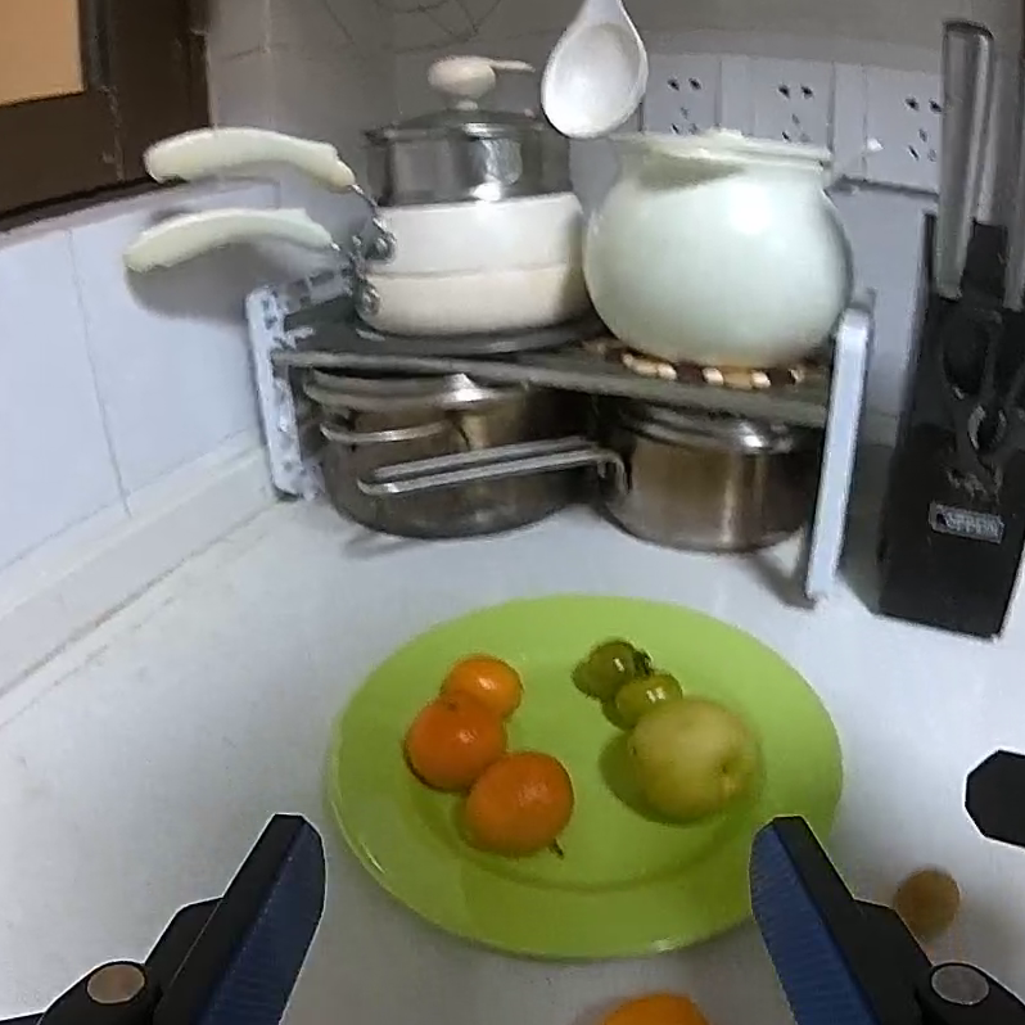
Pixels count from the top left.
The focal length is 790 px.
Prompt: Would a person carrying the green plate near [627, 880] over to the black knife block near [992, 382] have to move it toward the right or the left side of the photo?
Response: right

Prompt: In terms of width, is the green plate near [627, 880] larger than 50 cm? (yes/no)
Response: no

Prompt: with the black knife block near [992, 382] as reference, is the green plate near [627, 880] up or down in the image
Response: down

